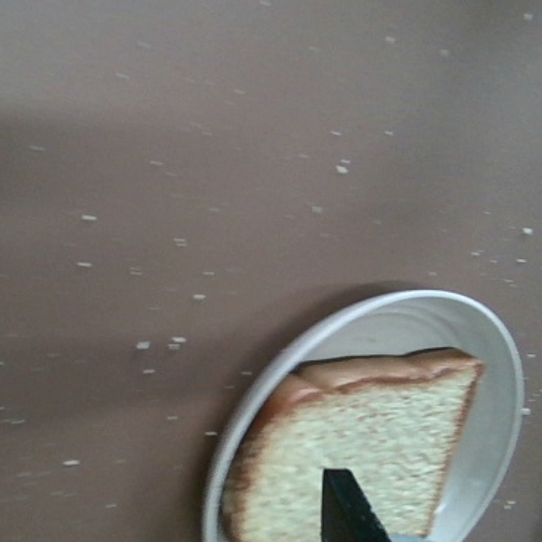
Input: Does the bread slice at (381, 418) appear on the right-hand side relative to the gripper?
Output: Yes
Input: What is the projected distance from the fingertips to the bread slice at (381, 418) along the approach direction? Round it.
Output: 5in
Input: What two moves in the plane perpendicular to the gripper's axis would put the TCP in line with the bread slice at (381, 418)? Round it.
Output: Right by 4in and down by 1in
